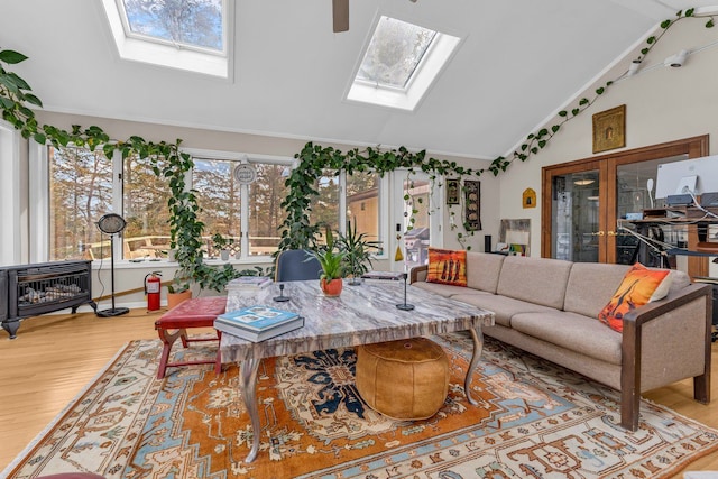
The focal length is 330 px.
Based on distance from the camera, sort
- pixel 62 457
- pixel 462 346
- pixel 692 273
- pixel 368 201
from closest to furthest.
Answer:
1. pixel 62 457
2. pixel 462 346
3. pixel 692 273
4. pixel 368 201

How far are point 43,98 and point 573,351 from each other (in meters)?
5.63

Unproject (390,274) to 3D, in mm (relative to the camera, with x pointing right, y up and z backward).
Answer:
(291, -317, -2986)

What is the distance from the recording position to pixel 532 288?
9.66 feet

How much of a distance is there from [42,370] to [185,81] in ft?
10.2

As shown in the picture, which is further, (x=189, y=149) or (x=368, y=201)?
(x=368, y=201)

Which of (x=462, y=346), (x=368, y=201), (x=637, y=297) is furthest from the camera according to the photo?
(x=368, y=201)

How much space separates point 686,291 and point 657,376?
0.52 meters

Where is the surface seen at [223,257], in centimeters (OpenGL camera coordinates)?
(-185, -25, -450)

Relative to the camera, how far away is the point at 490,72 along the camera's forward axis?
4.27m

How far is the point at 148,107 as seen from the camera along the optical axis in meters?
3.97

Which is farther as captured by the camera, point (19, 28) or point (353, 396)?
point (19, 28)

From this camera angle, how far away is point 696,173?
288 centimetres

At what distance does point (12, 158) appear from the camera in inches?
140

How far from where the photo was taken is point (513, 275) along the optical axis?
3178 millimetres

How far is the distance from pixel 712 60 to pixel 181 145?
6.18 meters

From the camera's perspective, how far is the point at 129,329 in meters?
3.38

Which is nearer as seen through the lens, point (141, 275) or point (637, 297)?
point (637, 297)

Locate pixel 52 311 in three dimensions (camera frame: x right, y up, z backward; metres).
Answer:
(-3.19, -0.75, -3.41)

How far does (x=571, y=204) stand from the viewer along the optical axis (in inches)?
199

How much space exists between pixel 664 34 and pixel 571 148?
1.55m

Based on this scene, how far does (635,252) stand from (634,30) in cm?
274

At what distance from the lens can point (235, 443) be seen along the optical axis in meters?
1.58
